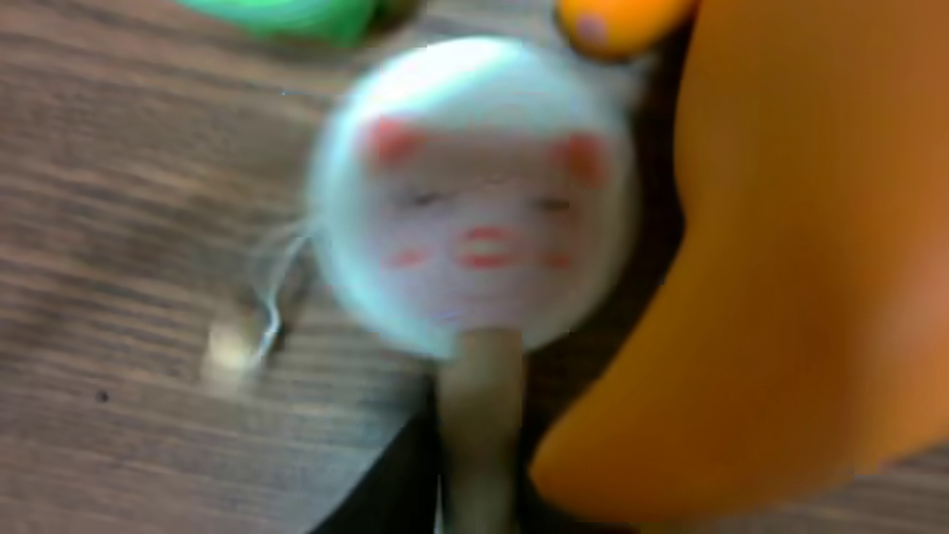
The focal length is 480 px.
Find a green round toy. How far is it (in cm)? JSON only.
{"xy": [331, 21], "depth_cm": 7.3}
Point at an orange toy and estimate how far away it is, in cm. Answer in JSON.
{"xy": [841, 331], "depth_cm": 4.8}
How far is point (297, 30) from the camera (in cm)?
7.3
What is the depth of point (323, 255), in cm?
9.2
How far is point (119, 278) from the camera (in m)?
0.097
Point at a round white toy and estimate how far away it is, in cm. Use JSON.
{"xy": [472, 180], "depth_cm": 7.9}
